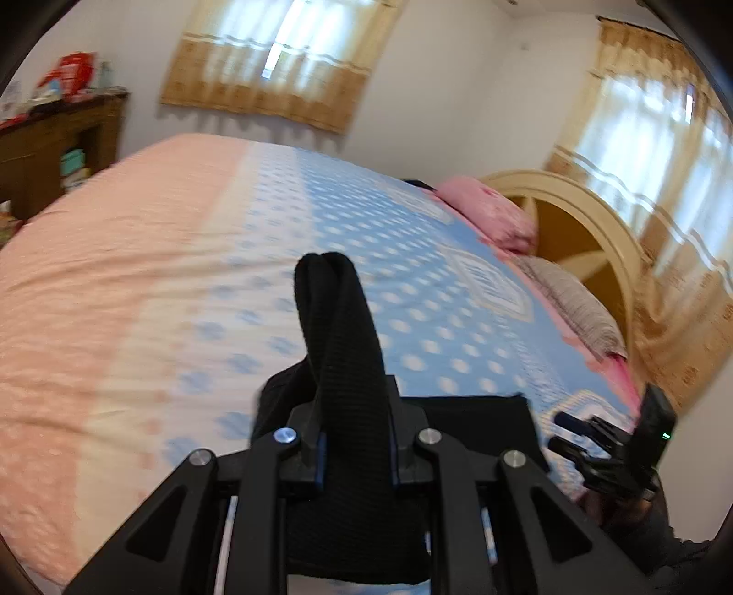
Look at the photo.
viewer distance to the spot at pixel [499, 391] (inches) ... 15.7
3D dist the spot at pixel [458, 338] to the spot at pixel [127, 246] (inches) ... 22.3
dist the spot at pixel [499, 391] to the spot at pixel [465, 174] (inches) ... 83.2
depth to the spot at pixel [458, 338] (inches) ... 18.5
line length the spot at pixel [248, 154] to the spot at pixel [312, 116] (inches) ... 46.6
